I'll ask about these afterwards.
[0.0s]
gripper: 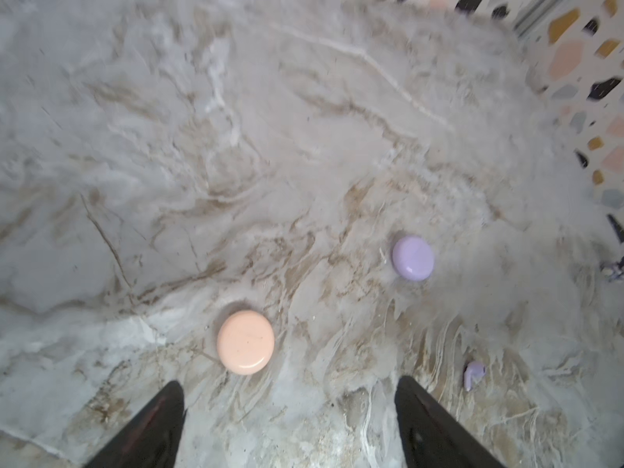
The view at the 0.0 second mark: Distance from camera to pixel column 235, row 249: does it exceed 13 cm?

yes

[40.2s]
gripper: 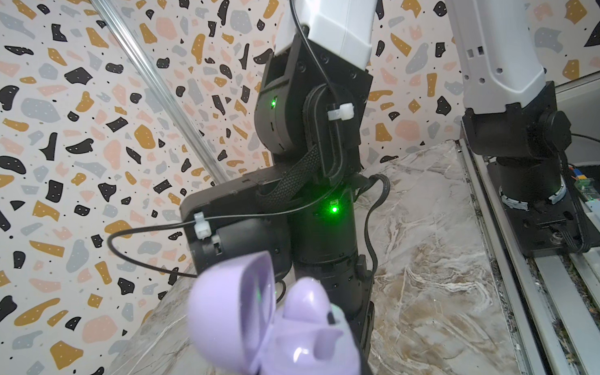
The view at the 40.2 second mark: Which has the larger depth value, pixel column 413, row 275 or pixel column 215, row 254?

pixel column 413, row 275

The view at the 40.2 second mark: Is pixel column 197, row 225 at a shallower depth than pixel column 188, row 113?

yes

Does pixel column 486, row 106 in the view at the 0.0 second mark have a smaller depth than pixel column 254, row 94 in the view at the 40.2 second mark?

yes

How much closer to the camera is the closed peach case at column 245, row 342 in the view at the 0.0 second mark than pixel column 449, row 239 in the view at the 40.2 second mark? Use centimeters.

17.0 cm

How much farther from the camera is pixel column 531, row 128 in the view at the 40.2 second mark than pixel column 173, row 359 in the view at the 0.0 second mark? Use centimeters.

7.1 cm

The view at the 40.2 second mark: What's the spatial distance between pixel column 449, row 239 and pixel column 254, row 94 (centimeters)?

62.1 cm

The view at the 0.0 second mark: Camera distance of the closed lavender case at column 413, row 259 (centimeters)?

30.9 cm

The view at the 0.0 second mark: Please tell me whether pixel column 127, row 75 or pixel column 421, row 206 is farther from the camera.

pixel column 421, row 206

